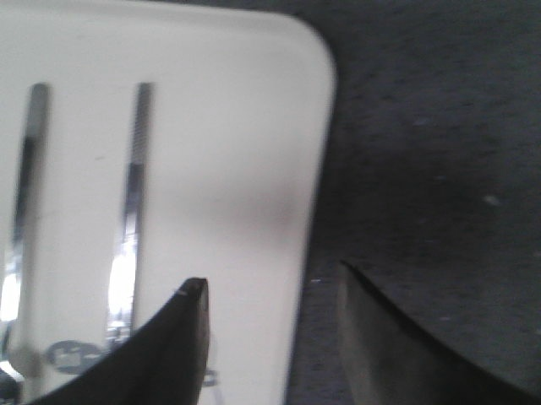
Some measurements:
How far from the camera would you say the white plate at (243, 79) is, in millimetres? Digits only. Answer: 211
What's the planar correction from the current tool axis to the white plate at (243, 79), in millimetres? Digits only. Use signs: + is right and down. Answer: (-17, -50)
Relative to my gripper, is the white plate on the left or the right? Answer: left
